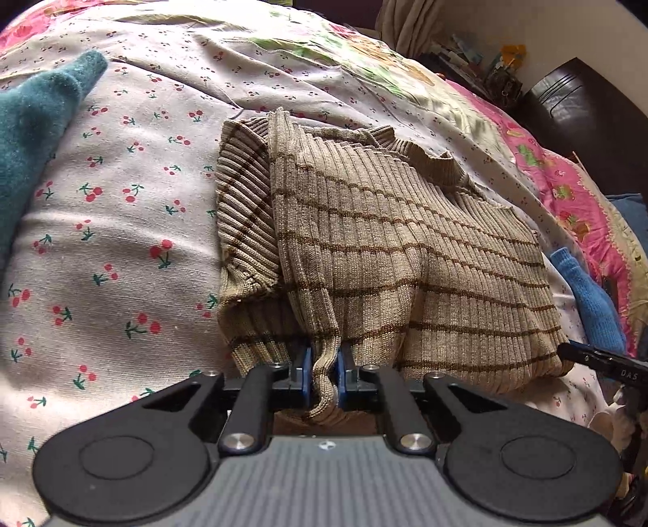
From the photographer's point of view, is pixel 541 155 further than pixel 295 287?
Yes

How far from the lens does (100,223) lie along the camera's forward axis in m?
0.132

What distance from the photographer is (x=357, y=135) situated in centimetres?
27.7

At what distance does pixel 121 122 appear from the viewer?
165mm

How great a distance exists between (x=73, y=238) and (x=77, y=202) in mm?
27

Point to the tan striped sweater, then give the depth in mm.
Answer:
[388, 251], 199 mm

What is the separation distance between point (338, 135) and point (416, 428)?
27.3cm

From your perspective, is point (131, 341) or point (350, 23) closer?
point (131, 341)

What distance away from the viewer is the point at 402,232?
0.212 m

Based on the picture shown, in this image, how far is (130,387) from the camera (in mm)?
117

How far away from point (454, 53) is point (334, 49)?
4.819 ft

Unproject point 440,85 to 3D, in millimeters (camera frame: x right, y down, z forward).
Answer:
(338, -582, 713)

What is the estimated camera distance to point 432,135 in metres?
0.445

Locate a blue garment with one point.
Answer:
[587,295]

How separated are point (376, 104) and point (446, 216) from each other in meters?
0.253

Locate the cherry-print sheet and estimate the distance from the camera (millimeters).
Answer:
(121,243), 136 millimeters

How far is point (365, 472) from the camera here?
5.1cm

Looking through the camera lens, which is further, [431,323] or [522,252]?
[522,252]

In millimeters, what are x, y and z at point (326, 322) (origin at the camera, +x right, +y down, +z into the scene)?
(0, 21, 156)

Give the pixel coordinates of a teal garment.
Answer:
(36,134)

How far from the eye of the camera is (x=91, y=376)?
10.8 centimetres
